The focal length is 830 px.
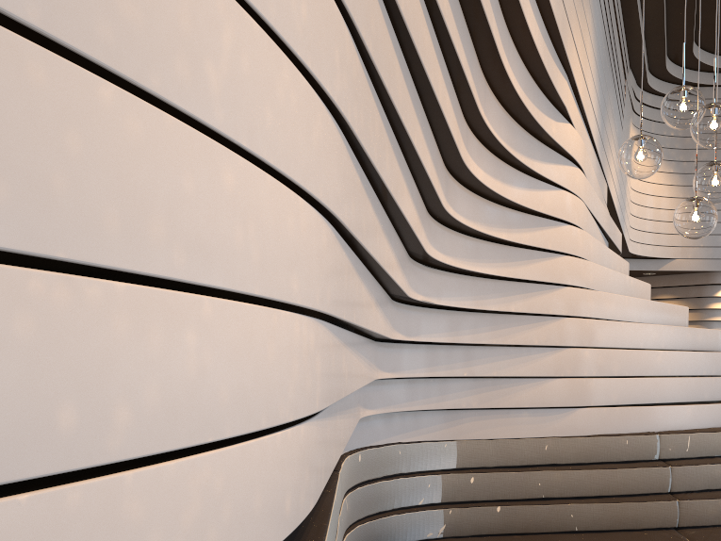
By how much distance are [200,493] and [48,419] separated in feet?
0.92

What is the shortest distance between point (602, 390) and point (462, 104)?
2.44 m

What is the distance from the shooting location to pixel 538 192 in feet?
14.9

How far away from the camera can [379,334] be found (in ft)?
9.37

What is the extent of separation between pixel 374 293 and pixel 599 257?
3.32 meters

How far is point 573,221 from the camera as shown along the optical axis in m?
4.92

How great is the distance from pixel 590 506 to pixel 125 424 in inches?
168

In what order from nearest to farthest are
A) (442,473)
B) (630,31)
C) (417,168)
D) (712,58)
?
(417,168) < (442,473) < (630,31) < (712,58)

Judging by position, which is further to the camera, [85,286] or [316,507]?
[316,507]

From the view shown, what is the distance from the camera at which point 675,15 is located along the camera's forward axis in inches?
414

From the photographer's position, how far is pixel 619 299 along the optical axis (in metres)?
5.40

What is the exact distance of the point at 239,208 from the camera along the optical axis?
1.05 metres

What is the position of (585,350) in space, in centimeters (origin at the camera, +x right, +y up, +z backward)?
(136, -48, -495)

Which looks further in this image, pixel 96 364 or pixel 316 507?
pixel 316 507

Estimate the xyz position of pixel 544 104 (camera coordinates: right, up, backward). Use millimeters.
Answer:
(925, 828, -4285)

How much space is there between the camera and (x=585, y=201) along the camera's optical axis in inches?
208

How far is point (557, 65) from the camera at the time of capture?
14.0 feet

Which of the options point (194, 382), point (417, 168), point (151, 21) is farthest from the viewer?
point (417, 168)

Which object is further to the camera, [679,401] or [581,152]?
[679,401]

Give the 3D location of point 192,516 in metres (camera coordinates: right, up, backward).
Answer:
(-0.19, -0.27, -0.90)

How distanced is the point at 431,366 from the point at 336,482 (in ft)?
4.75

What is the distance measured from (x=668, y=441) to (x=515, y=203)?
6.46ft

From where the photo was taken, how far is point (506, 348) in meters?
4.65
